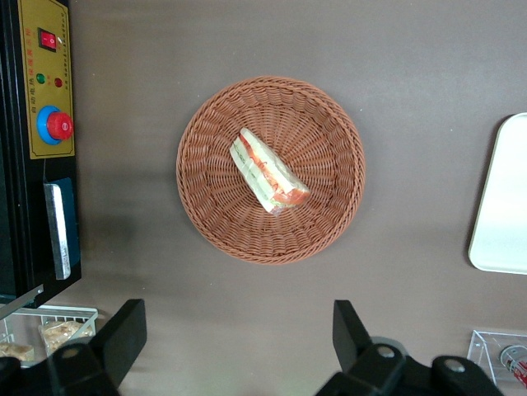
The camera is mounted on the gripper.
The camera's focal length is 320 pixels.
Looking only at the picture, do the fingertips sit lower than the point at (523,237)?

Yep

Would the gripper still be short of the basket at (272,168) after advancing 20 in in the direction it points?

Nope

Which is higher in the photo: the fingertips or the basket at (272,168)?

The basket at (272,168)

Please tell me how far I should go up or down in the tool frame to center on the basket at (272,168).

Up by 2.0 in

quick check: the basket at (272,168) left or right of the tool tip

Right

